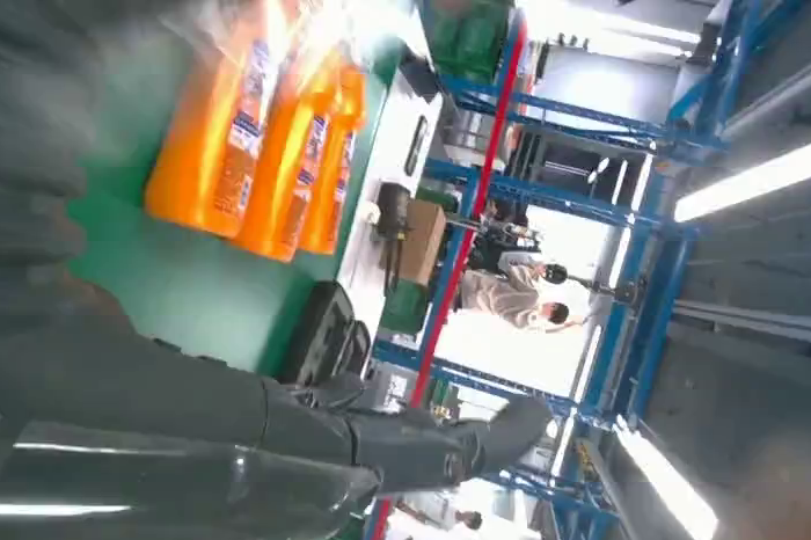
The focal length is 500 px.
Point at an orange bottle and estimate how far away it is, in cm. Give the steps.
Pixel: (286, 170)
Edges: (261, 254), (318, 56)
Size in pixels = sqrt((318 - 261)**2 + (254 - 56)**2) = 206 px
Real size ~ 23.1 cm
Depth = focal length * real size / size in pixels = 500 * 23.1 / 206 = 56.1 cm
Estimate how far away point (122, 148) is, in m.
0.40
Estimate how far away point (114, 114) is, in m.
0.38
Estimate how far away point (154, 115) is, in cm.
42.0
